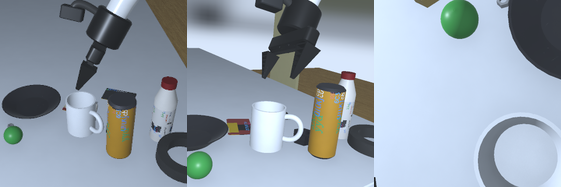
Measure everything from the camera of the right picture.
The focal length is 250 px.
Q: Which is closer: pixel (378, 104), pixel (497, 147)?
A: pixel (497, 147)
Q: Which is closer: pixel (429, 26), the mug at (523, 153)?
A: mug at (523, 153)
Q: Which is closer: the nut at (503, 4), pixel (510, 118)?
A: pixel (510, 118)
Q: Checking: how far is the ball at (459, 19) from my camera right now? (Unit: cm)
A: 24.1
